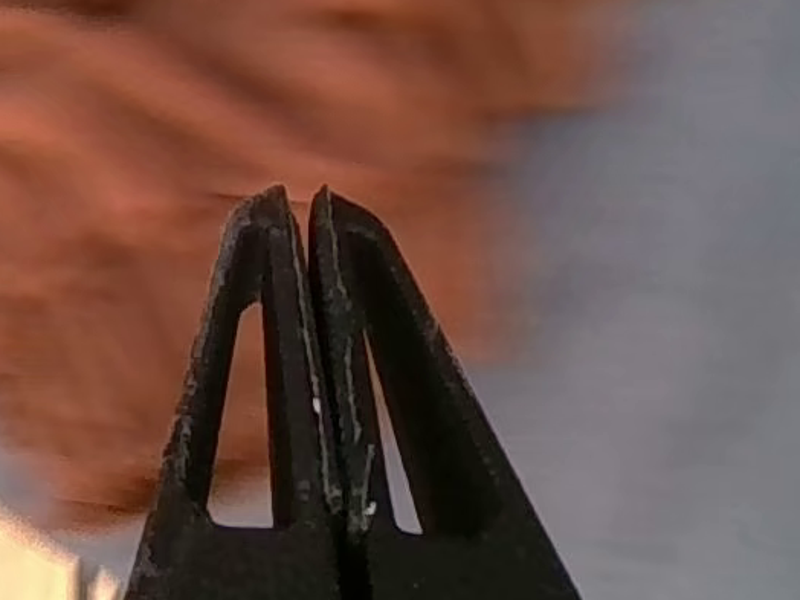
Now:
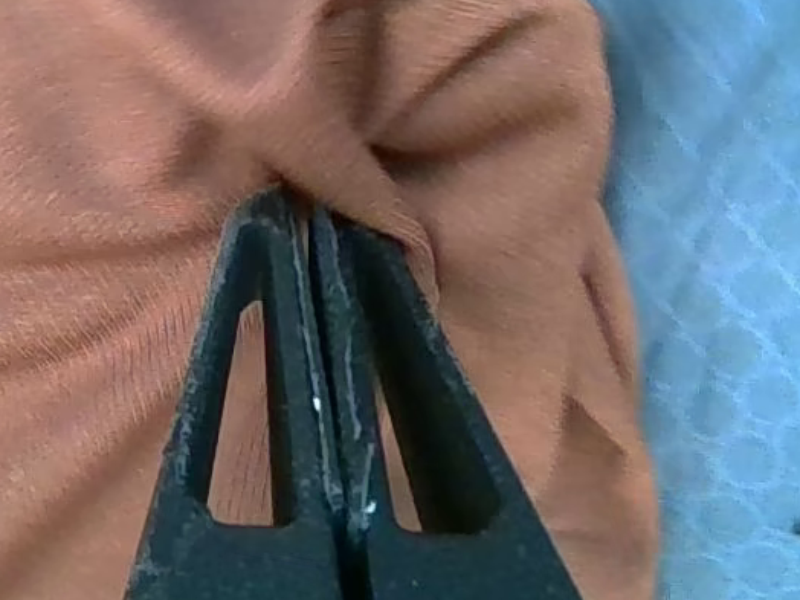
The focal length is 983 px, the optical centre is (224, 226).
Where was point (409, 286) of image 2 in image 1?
on the gripper
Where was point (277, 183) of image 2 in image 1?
moved
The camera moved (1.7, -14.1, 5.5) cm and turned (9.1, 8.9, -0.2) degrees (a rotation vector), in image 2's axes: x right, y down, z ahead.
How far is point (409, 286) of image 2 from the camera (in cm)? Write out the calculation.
In image 1: it moves with the camera, so can't triangulate
Depth: about 10.4 cm
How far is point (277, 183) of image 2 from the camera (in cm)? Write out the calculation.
In image 1: it moved, so can't triangulate
Depth: about 11.9 cm
